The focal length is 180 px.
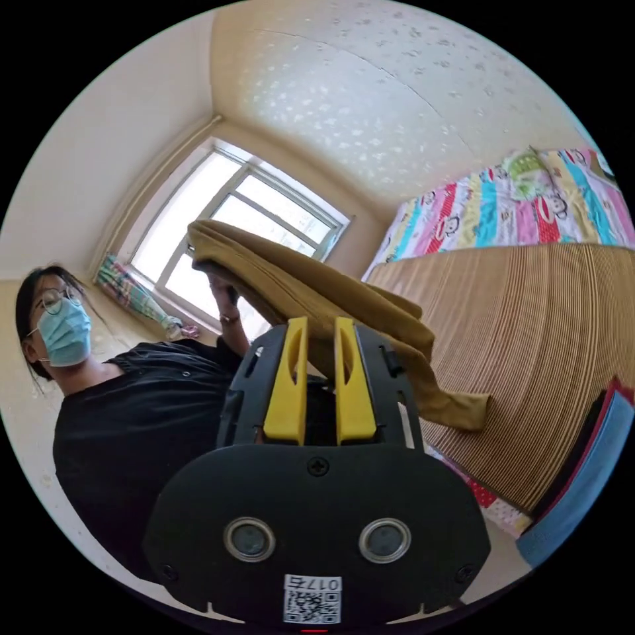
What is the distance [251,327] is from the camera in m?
1.700

